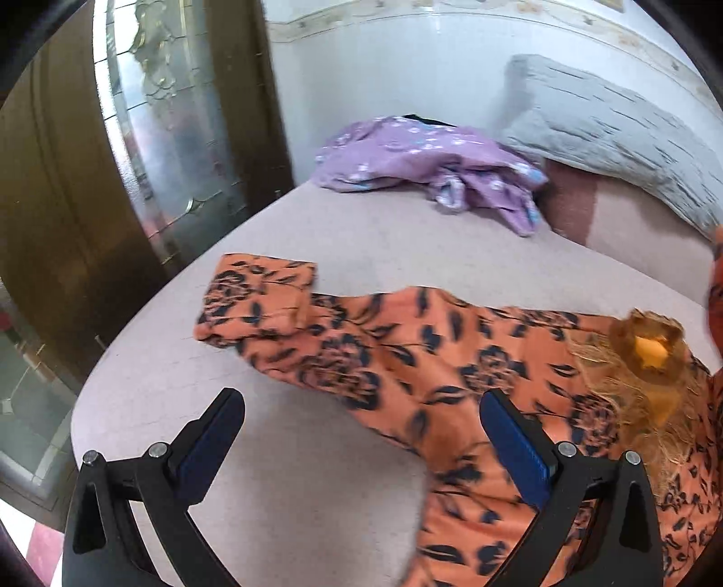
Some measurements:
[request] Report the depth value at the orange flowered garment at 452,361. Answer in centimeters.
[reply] 21.4
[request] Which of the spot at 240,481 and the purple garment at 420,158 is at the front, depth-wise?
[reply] spot at 240,481
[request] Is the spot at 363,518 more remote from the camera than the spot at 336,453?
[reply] no
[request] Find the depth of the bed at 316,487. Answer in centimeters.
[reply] 16.8
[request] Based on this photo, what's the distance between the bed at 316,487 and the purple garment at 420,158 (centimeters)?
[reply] 46.0
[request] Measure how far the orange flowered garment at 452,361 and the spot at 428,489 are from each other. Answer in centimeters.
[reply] 10.3
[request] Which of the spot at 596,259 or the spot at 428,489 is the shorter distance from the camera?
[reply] spot at 428,489
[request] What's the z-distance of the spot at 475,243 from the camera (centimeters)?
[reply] 36.8
